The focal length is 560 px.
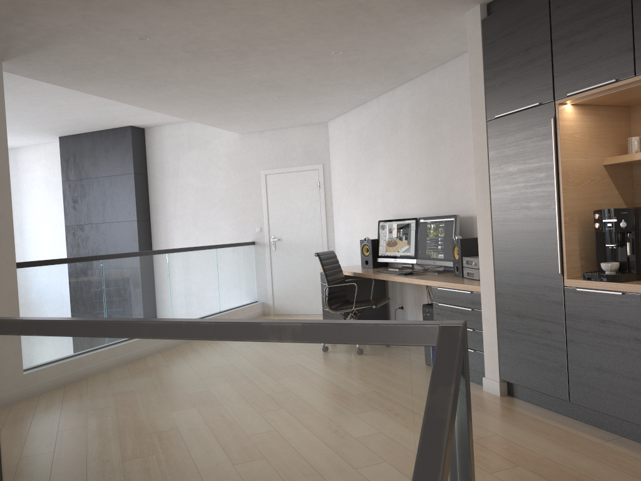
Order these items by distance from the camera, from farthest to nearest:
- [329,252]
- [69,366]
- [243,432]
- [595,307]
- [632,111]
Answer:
[329,252] → [632,111] → [595,307] → [69,366] → [243,432]

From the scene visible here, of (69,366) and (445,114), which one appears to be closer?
(69,366)

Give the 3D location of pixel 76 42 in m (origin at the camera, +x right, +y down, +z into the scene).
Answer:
(-1.79, -1.45, 4.08)

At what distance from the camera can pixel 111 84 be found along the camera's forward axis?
5219mm

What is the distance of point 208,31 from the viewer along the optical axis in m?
4.00

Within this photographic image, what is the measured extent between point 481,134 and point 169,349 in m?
2.98

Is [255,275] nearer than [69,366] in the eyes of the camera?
No

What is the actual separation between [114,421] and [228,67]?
3.88 metres

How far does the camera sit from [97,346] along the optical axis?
1.64 meters

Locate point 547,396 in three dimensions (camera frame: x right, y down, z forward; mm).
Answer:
(1439, 986, 3519)

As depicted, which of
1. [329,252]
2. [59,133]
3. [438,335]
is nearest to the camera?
[438,335]

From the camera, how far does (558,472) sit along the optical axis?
8.71 feet

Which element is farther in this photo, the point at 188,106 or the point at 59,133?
the point at 59,133

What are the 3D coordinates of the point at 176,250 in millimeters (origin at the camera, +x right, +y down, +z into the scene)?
(-1685, 113, 6483)

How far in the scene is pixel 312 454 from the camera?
1.39m

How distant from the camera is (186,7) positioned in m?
3.57

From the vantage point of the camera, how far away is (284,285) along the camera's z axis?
26.5 feet

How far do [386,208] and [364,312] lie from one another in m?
1.22

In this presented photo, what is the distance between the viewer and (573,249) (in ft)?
10.8

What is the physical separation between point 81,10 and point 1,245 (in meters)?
1.97

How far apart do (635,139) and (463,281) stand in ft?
5.30

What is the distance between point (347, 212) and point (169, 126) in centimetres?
338

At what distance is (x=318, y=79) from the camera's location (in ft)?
17.9
